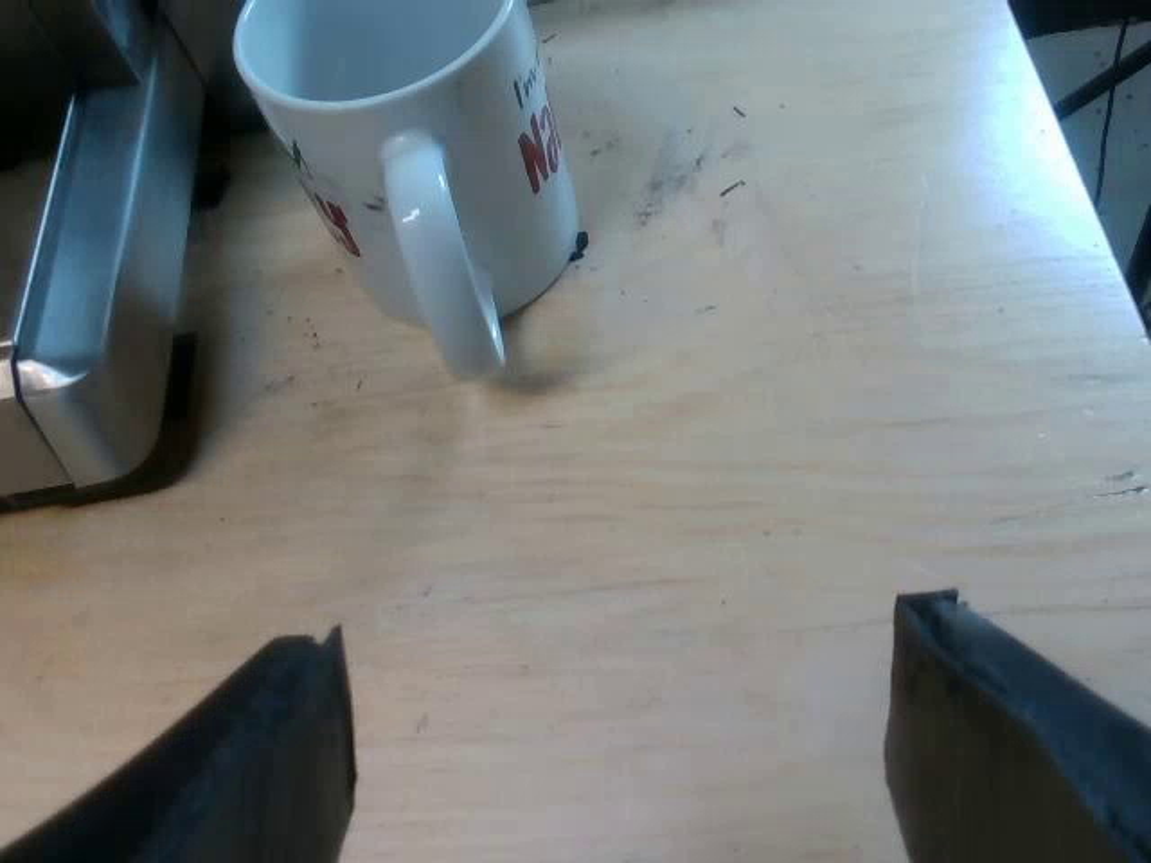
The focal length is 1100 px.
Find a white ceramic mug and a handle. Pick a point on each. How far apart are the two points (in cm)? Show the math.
White ceramic mug: pixel (387, 151), depth ≈ 29.5 cm
Handle: pixel (446, 261), depth ≈ 28.4 cm
Gap across the image ≈ 3.6 cm
Depth gap = 29.5 - 28.4 = 1.1 cm
Total distance = √(gap across the image² + depth gap²) = √(3.6² + 1.1²) = 3.8 cm
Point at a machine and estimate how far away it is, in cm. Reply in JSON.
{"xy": [89, 286], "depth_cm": 33.1}
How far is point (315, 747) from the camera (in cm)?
10.5
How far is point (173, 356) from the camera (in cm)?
38.1
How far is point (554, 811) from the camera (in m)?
0.276
